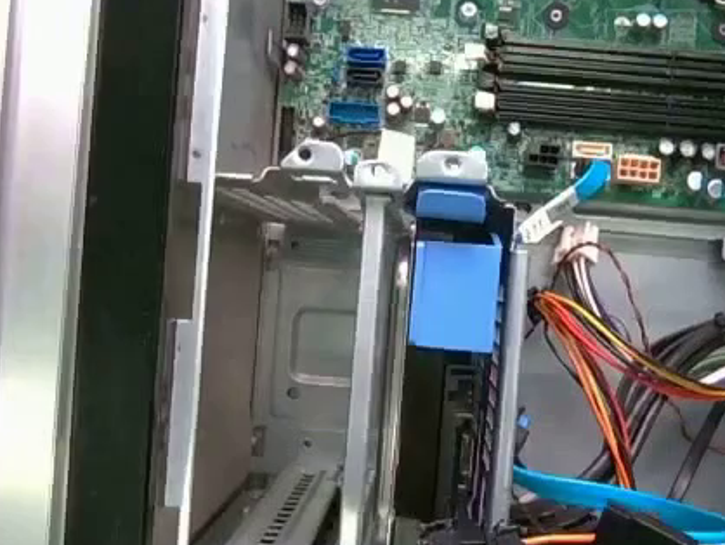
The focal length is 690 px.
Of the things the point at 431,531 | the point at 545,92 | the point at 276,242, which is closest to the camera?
the point at 431,531

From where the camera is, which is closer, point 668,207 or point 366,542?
point 366,542

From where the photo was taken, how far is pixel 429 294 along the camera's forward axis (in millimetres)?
168

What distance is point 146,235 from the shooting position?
15.9cm

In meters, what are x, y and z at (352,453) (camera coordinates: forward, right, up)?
(0.173, -0.002, -0.046)

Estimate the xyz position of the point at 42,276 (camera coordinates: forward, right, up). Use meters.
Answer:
(0.345, -0.155, -0.002)

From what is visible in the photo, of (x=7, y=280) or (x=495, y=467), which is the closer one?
(x=495, y=467)

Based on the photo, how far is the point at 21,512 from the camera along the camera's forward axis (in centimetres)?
34.4

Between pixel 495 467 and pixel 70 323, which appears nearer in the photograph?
pixel 495 467

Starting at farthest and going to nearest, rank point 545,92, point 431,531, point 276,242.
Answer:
point 276,242
point 545,92
point 431,531

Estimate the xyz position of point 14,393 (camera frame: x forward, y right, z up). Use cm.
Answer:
(34.5, -16.9, -5.9)

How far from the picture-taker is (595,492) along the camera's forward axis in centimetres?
20.6

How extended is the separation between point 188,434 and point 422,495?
0.196ft

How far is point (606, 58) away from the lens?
0.296 meters

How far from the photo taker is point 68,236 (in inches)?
13.46

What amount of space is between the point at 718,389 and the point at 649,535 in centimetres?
12.7

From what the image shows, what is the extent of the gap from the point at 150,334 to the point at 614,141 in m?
0.224

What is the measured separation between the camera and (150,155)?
0.522 ft

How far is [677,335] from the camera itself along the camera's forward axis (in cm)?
26.5

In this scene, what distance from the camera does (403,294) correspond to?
177 millimetres

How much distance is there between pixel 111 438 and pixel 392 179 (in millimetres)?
89

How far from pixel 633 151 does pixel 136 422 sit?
23.7cm

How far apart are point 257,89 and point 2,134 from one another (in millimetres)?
147
